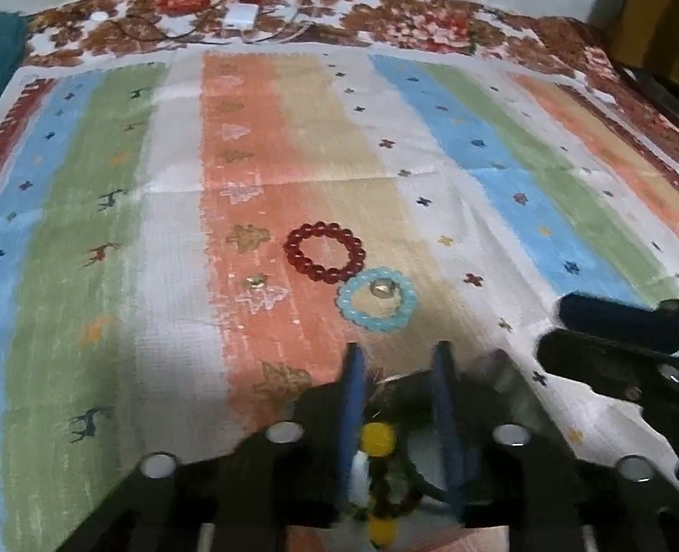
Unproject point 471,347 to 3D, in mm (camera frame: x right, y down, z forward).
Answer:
(105, 59, 320)

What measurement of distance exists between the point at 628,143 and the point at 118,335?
96.5cm

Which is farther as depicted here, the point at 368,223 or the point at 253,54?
the point at 253,54

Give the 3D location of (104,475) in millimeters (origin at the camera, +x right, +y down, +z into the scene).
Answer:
(-153, 125, 211)

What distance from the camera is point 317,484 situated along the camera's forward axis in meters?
0.072

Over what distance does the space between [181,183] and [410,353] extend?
293 millimetres

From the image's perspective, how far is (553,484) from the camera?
0.199 ft

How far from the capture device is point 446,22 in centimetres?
90.5

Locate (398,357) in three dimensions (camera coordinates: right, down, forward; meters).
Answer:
(0.044, 0.062, 0.309)

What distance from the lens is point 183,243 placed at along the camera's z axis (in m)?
0.359

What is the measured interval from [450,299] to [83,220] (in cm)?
36.6

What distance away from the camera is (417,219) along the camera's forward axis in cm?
42.2

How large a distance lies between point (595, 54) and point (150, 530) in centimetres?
140.8

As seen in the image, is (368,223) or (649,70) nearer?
(368,223)

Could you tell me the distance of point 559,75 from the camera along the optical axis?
2.983ft

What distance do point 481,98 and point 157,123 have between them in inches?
21.93

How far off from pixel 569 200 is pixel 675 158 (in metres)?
0.539

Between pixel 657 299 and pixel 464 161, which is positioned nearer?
pixel 657 299

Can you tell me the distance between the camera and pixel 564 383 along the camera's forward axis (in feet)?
0.964

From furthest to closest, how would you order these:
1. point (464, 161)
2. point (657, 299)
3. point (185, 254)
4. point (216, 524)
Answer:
point (464, 161) > point (657, 299) > point (185, 254) > point (216, 524)

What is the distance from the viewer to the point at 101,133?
0.465 metres

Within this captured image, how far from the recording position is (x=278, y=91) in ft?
1.926

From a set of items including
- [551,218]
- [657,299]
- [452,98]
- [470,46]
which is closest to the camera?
[657,299]
